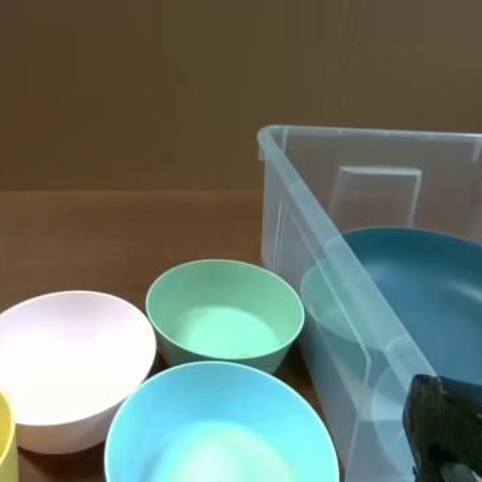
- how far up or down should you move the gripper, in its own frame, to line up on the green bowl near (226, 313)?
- The TCP, moving up or down in the end effector's frame to center on the green bowl near (226, 313), needs to go 6.0 inches down.
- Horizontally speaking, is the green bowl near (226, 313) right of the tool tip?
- Yes
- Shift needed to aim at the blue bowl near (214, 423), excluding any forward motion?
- Adjust 0.4 inches to the right and 6.1 inches down.
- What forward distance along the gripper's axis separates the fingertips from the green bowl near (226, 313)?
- Roughly 9.7 inches ahead of the tips.
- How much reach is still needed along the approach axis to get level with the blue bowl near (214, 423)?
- About 5.0 inches along the axis.
